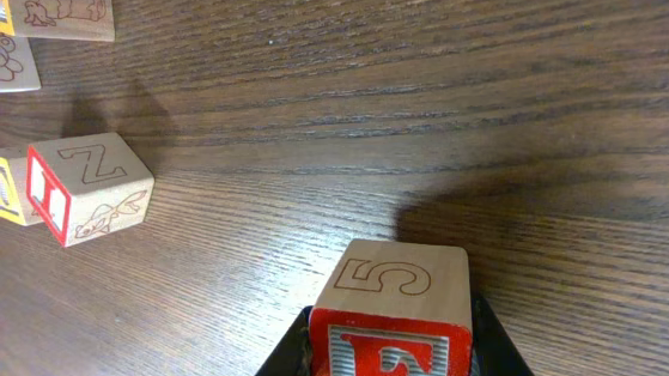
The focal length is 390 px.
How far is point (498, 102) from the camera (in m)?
0.083
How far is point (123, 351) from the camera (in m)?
0.224
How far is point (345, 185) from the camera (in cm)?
11.0
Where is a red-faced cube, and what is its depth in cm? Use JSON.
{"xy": [389, 323], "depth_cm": 7.1}
